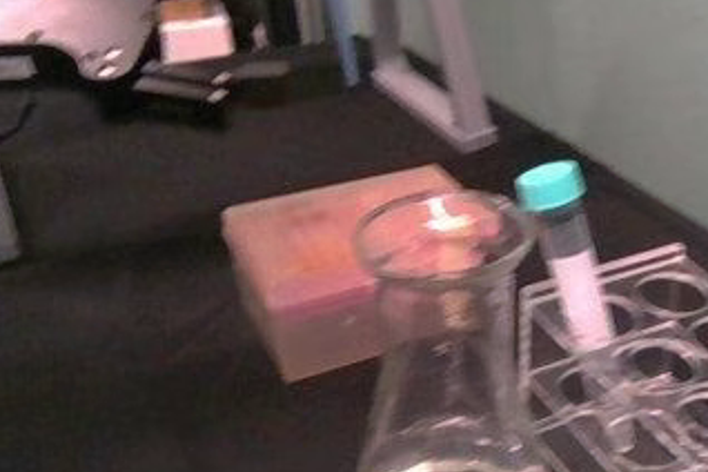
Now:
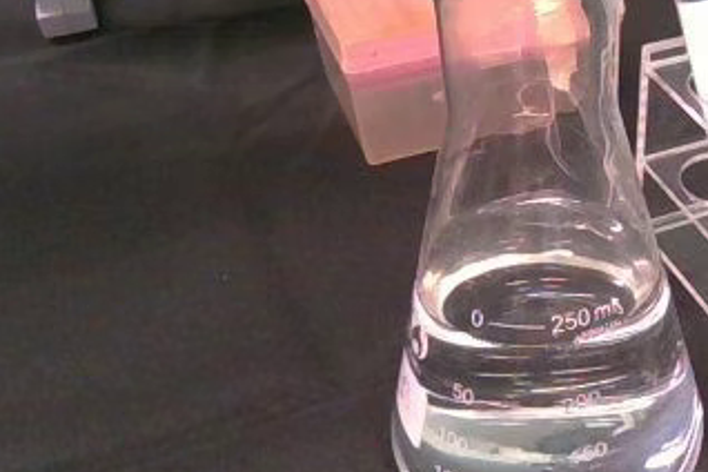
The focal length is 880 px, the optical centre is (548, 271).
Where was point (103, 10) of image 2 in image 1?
[26, 240]
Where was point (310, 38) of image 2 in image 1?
[228, 269]
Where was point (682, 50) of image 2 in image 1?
[554, 290]
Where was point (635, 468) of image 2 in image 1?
out of view
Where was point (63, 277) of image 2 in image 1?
out of view
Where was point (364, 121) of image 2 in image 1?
[283, 346]
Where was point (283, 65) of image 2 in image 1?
[203, 290]
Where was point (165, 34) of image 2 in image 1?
[88, 261]
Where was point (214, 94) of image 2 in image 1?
[140, 319]
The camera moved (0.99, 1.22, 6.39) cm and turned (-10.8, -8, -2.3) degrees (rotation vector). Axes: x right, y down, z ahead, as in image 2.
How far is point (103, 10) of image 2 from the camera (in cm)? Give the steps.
Same point in image 1: (26, 240)
Lens distortion: small
Corrected for the turn = (26, 240) rotated by (10.8, 8, 2.3) degrees = (174, 61)
Parallax in x = 174 - 103 = 71 px
Pixels from centre = 174 - 548 = -374 px
Depth = (focal length × move right - pixels from centre × move ahead) / parallax = (880 × 0.99 - (-374) × 6.39) / 71 = (871.2 - (-2389.86)) / 71 = 3261.06 / 71 = 45.9 cm
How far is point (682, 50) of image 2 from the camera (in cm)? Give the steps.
Same point in image 1: (554, 290)
Lens distortion: small
Corrected for the turn = (554, 290) rotated by (10.8, 8, 2.3) degrees = (682, 125)
Parallax in y = 125 - 50 = 75 px
Pixels from centre = 125 - 271 = -146 px
Depth = (focal length × move down - pixels from centre × move ahead) / parallax = (880 × 1.22 - (-146) × 6.39) / 75 = (1073.6 - (-932.94)) / 75 = 2006.54 / 75 = 26.8 cm
